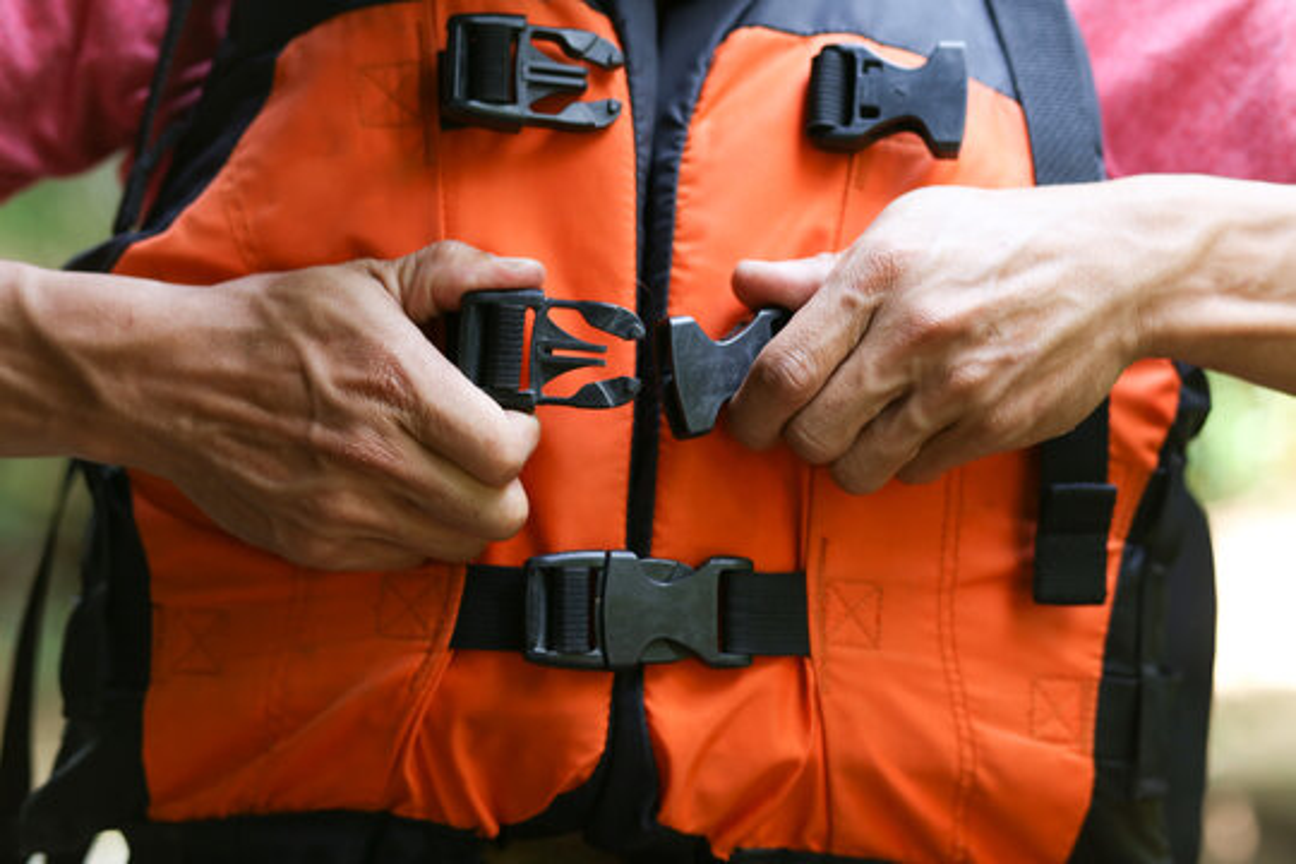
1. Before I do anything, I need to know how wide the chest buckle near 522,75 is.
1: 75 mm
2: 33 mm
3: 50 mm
2: 33 mm
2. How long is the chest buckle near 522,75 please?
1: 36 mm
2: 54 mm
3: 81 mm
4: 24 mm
2: 54 mm
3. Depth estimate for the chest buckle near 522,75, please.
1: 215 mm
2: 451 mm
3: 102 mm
2: 451 mm
